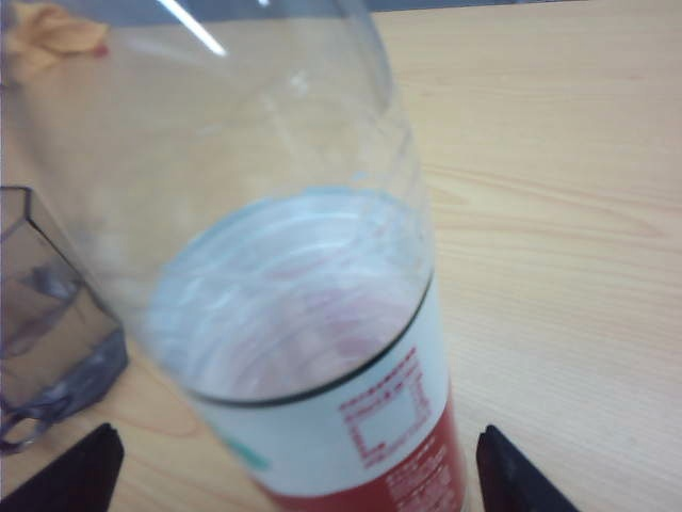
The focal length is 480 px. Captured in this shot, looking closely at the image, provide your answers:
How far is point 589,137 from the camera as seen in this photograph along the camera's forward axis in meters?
0.341

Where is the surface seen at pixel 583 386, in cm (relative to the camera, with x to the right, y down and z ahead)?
(10.1, 5.6, 20.8)

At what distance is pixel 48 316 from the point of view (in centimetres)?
22.2

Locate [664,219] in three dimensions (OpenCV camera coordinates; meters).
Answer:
(0.175, -0.019, 0.269)

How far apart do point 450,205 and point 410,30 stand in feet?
1.162

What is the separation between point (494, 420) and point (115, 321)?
199 millimetres

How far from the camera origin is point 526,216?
296mm

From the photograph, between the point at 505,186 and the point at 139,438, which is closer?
the point at 139,438

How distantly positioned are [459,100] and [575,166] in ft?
0.457

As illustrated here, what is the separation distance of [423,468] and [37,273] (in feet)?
0.612

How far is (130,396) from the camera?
0.258 meters

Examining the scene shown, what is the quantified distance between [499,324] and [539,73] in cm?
28.7

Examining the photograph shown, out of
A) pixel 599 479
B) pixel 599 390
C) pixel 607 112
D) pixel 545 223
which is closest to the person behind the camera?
pixel 599 479

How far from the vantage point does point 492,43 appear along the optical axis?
501 mm

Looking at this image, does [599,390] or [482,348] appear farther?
[482,348]

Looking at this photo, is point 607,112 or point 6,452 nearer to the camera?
point 6,452

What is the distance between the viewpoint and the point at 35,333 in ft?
0.723

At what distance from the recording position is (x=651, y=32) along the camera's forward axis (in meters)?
0.441

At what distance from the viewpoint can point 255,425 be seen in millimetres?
89

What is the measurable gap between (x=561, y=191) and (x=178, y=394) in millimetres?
253

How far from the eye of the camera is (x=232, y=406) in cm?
8.8

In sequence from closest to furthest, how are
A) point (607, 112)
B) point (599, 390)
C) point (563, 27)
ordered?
point (599, 390)
point (607, 112)
point (563, 27)

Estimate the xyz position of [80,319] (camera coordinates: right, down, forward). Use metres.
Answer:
(-0.129, 0.031, 0.235)
